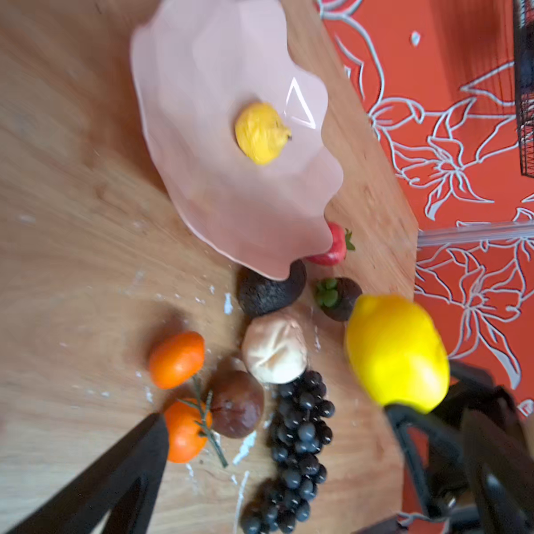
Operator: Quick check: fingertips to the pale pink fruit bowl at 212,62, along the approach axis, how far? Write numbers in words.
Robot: Twenty-six centimetres
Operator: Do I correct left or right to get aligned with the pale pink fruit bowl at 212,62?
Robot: Left
